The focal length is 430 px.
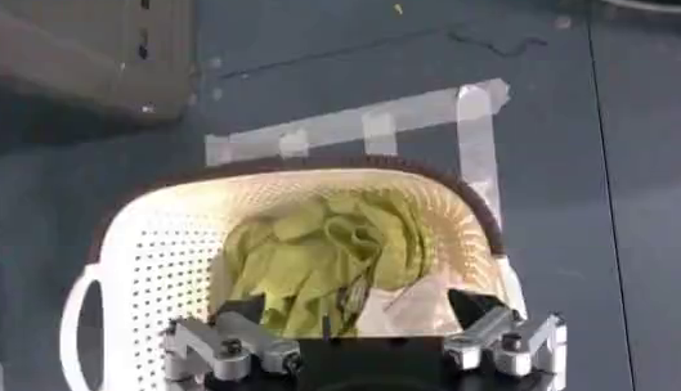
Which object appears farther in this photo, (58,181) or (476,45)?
(58,181)

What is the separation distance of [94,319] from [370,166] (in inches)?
21.08

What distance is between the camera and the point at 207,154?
592 millimetres

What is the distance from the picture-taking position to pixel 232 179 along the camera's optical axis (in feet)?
1.200

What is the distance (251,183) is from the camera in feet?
1.244

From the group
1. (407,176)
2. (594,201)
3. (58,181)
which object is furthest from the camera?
(58,181)

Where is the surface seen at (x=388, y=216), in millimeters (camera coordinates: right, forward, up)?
(47, 425, -21)

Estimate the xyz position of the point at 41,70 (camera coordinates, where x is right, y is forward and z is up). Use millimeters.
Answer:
(-291, 410, 122)

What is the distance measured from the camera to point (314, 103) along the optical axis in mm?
546

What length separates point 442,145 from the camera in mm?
498

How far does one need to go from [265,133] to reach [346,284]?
0.236m

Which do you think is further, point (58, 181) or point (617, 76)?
point (58, 181)

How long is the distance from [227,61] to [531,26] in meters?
0.386

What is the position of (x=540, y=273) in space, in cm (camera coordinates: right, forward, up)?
(21.7, 46.2, -8.5)

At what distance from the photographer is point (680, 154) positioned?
0.426 meters

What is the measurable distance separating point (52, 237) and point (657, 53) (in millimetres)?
851

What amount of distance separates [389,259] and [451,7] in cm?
30.6

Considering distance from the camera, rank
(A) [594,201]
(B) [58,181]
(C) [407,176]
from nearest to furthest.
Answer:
(C) [407,176], (A) [594,201], (B) [58,181]

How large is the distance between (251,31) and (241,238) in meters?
0.280

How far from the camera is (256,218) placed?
1.723 ft

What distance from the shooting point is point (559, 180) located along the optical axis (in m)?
0.459

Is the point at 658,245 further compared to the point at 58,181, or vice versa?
the point at 58,181

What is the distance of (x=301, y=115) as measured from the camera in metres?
0.551
